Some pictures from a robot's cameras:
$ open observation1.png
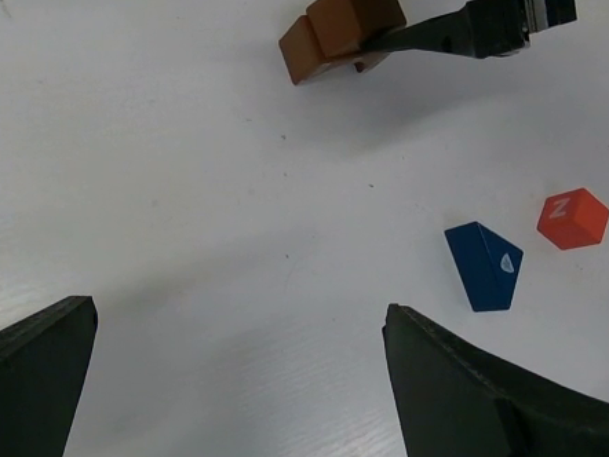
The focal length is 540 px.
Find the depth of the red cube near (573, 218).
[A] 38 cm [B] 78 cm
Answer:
A
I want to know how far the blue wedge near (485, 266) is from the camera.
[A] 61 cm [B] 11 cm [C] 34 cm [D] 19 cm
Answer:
C
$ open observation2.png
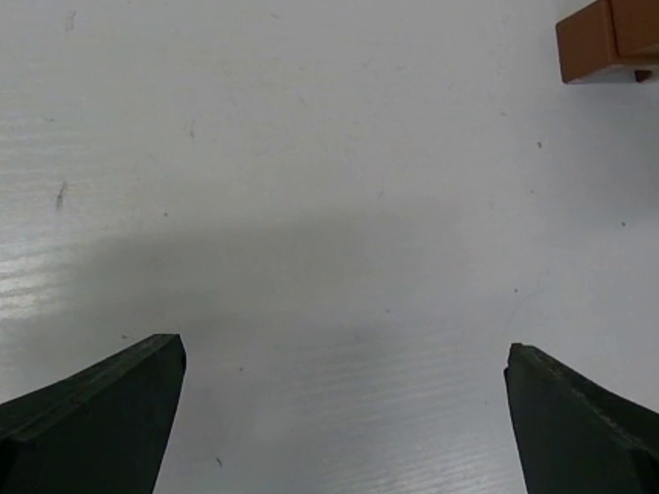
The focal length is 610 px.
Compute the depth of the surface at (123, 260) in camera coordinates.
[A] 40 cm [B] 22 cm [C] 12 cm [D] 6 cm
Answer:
B
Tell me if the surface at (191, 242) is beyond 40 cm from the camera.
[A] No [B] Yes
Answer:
A
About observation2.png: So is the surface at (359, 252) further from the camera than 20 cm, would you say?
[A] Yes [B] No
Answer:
A
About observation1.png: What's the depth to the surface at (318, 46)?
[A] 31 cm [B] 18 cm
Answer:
A
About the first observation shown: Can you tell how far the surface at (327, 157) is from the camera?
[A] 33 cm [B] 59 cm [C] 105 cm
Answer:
A
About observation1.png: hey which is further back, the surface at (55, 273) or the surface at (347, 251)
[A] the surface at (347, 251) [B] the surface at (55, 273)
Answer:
A
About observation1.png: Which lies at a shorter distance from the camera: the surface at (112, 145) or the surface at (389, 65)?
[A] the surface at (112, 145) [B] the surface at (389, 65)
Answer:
A
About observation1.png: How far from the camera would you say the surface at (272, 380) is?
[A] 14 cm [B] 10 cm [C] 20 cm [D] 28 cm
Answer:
D
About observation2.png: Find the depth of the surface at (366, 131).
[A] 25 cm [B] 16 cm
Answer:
A
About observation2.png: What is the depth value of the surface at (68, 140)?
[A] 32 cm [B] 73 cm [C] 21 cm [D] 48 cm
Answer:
C
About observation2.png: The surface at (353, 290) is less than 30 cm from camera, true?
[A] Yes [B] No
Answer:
A
